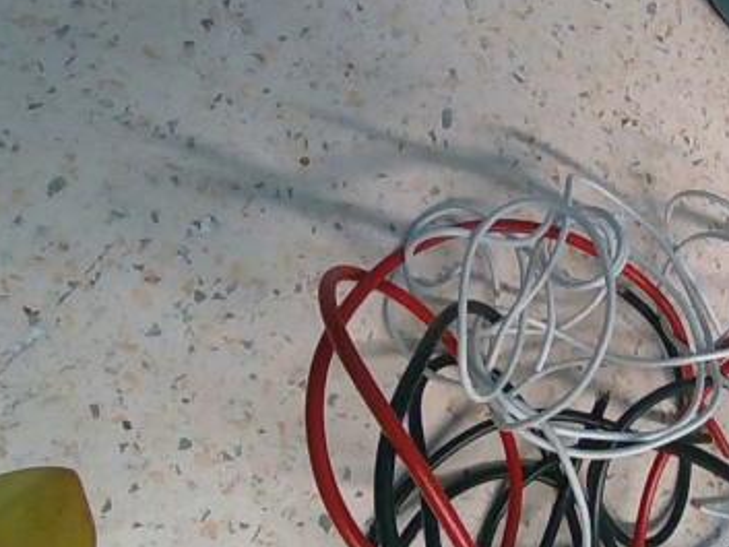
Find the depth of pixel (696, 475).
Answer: approximately 9.5 in
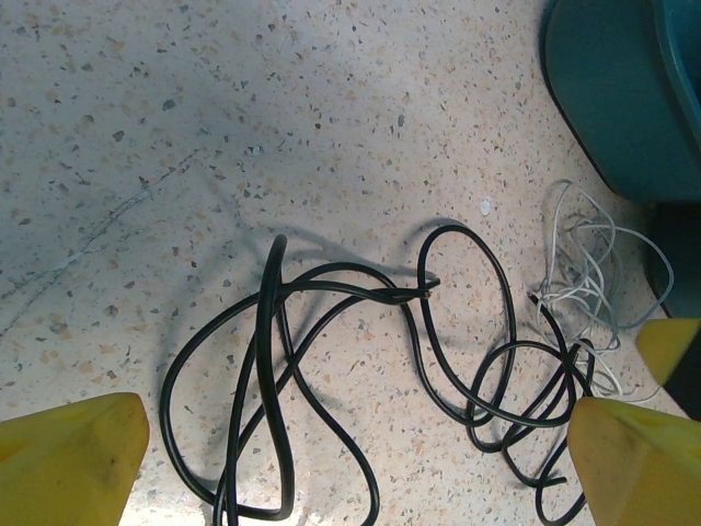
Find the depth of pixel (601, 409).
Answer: approximately 3.2 in
